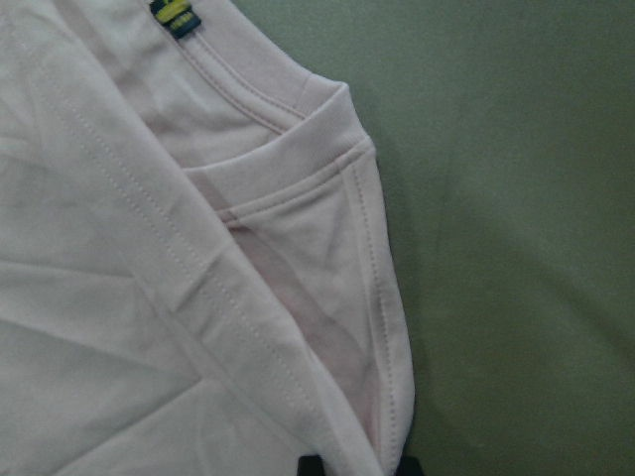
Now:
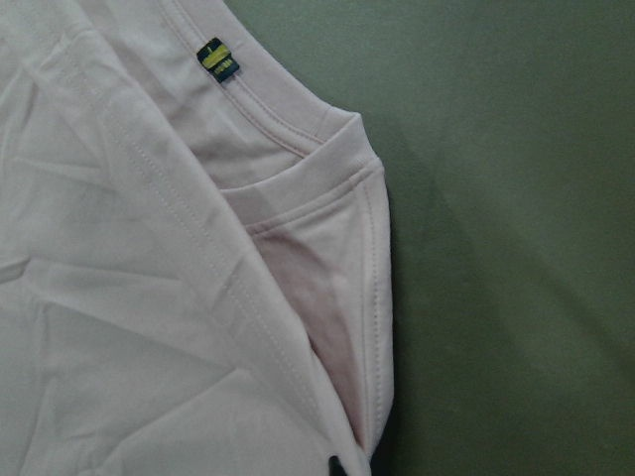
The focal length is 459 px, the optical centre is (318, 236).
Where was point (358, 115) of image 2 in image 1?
[345, 85]
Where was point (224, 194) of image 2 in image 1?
[187, 174]
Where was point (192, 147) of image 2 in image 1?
[144, 117]
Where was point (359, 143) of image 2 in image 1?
[347, 118]
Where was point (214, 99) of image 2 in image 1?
[170, 60]
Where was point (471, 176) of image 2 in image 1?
[477, 159]
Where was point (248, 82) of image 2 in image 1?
[211, 41]
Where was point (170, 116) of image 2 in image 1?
[117, 79]
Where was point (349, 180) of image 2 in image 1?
[336, 162]
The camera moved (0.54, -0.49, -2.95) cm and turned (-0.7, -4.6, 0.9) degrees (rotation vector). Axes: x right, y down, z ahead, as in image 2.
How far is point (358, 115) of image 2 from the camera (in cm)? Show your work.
Same point in image 1: (345, 85)
Lens distortion: small
Without the rotation = (345, 85) rotated by (0.7, 4.6, -0.9) degrees = (380, 77)
Shift in y = 77 - 115 = -38 px
Pixels from centre = 77 - 236 = -159 px
Depth = (focal length * move down - pixels from centre * move ahead) / shift = (459 * (-0.49) - (-159) * (-2.95)) / (-38) = (-224.91 - 469.05) / (-38) = -693.96 / (-38) = 18.3 cm
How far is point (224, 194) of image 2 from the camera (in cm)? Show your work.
Same point in image 1: (187, 174)
Lens distortion: small
Without the rotation = (187, 174) rotated by (0.7, 4.6, -0.9) degrees = (225, 171)
Shift in y = 171 - 194 = -23 px
Pixels from centre = 171 - 236 = -65 px
Depth = (focal length * move down - pixels from centre * move ahead) / shift = (459 * (-0.49) - (-65) * (-2.95)) / (-23) = (-224.91 - 191.75) / (-23) = -416.66 / (-23) = 18.1 cm
